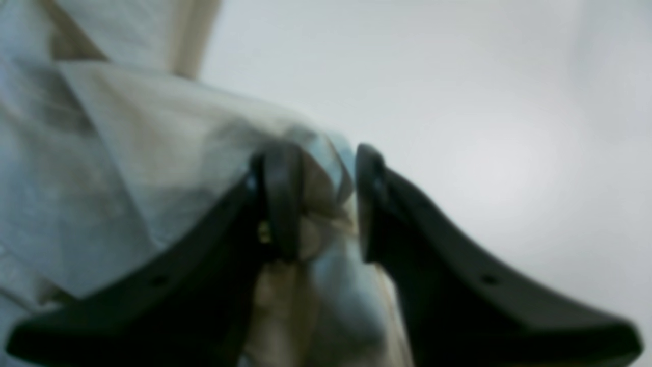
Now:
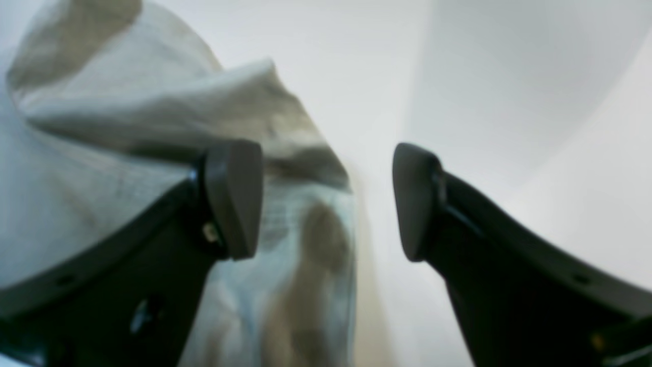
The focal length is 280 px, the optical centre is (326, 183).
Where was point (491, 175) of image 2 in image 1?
out of view
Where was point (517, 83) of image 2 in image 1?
out of view
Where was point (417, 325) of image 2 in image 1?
[543, 264]
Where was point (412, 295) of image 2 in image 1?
[547, 231]
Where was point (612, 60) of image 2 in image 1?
out of view
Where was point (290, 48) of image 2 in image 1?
out of view
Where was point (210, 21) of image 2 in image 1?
out of view
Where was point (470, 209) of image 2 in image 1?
on the gripper
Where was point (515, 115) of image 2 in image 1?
out of view
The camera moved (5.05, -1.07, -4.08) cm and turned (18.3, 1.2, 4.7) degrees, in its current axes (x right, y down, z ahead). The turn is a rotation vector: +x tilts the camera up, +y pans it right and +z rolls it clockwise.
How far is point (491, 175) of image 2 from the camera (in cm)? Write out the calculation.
In image 1: out of view, so can't triangulate
Depth ≈ 16.2 cm
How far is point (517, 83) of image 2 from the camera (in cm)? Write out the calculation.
In image 1: out of view, so can't triangulate
Depth ≈ 16.7 cm
